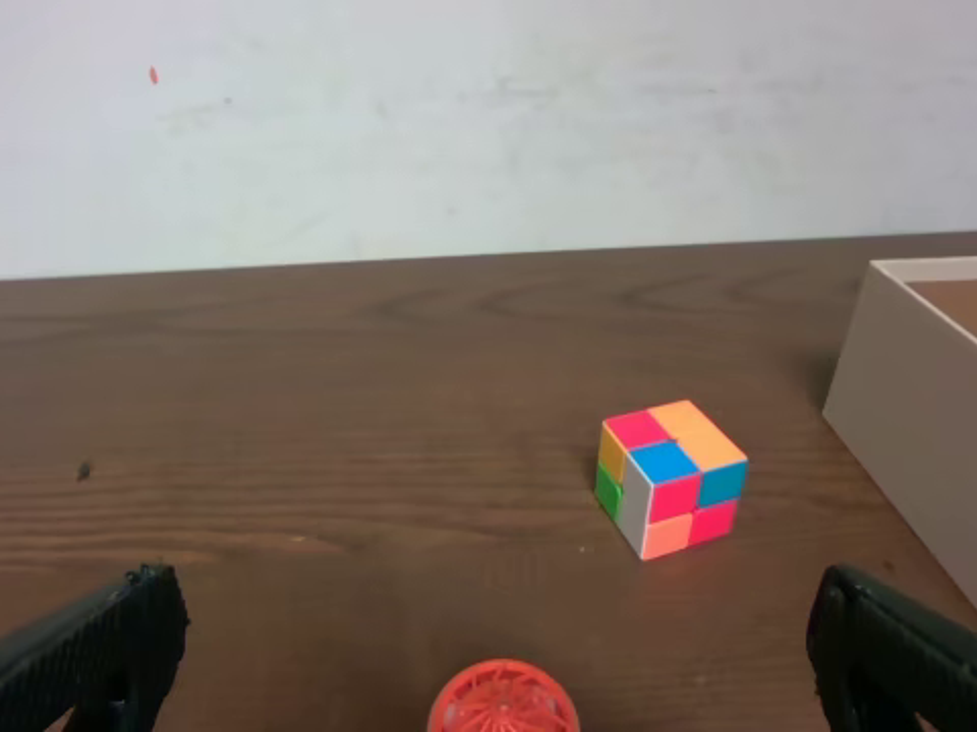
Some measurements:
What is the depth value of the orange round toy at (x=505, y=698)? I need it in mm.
229 mm
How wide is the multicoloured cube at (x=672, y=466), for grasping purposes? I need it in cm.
7.2 cm
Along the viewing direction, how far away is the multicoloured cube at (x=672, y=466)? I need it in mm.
292 mm
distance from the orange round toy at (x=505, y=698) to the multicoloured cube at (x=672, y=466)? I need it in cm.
12.1 cm
